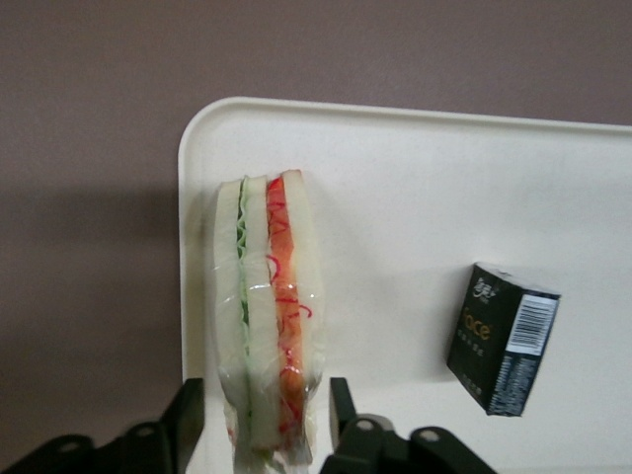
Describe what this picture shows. A gripper is reaching over a pale tray that holds a wrapped sandwich and a small dark box with a barcode, on a brownish surface.
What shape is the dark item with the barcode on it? It is a small rectangular box.
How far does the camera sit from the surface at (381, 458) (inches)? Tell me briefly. From the viewpoint of this photo, the surface at (381, 458) is 3.9 in away.
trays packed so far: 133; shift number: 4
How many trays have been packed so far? So far, 133 trays have been packed.
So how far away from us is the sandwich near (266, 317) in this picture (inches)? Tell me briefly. Looking through the camera, the sandwich near (266, 317) is about 5.7 in away.
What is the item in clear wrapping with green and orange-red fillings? It is a wrapped sandwich.
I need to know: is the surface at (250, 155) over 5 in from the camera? yes
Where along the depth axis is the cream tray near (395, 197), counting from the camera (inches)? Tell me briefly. The cream tray near (395, 197) is at a depth of 9.3 in.
